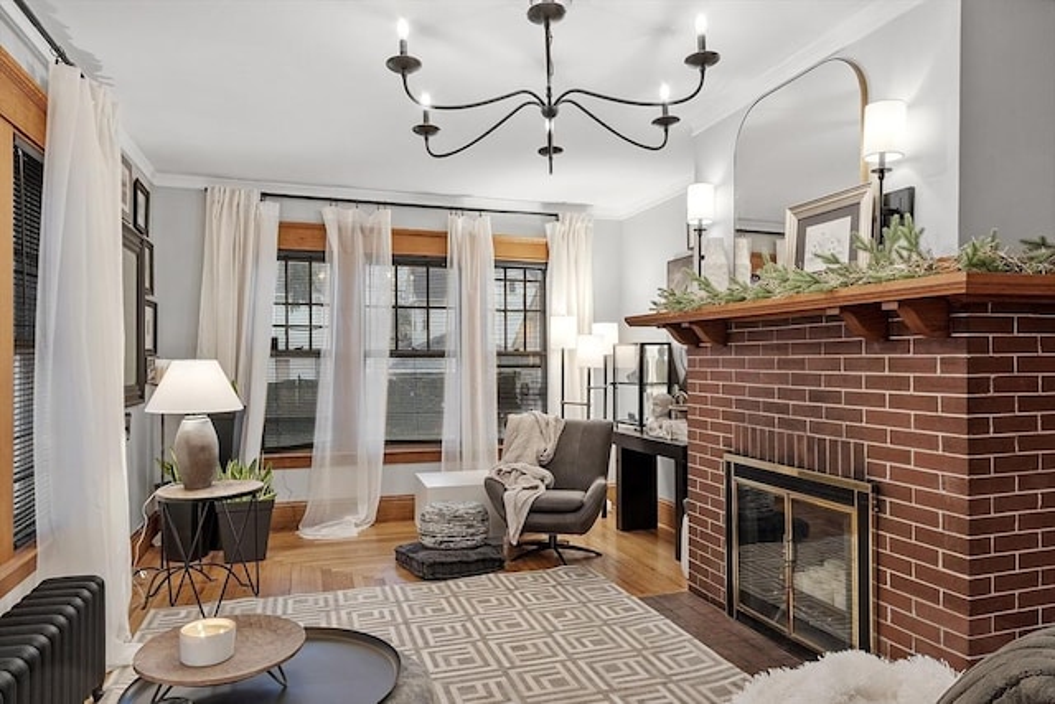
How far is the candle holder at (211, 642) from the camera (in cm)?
219.7
